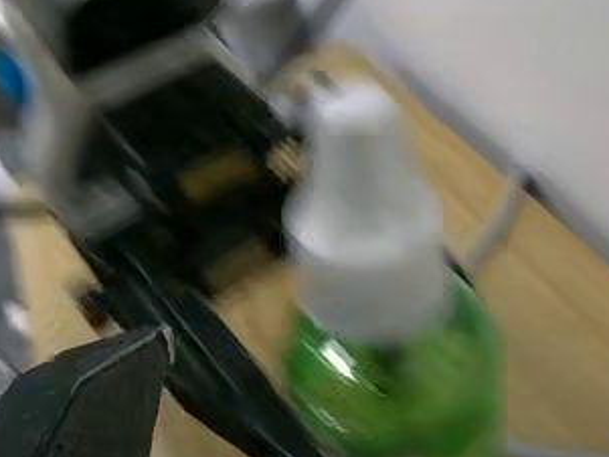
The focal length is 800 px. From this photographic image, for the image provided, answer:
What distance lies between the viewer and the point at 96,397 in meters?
0.082

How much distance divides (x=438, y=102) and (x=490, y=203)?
0.134 m

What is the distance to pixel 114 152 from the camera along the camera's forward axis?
0.625ft

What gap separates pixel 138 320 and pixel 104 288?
0.015 meters

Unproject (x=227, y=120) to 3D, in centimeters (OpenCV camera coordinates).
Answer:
(-1.8, -2.6, 19.2)

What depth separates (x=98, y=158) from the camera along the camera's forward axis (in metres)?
0.196

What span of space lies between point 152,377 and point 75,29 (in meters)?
0.085

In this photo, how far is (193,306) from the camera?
7.39 inches

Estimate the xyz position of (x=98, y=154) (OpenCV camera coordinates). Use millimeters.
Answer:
(-49, -17, 195)

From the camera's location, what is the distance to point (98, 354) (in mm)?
89

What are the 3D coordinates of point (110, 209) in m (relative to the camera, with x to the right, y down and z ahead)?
(-0.045, -0.004, 0.193)

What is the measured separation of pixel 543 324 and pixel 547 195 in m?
0.104

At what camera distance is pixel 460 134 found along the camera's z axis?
1.940ft

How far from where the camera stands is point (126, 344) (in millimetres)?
96

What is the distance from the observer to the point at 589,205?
443mm

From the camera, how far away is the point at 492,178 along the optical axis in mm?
517
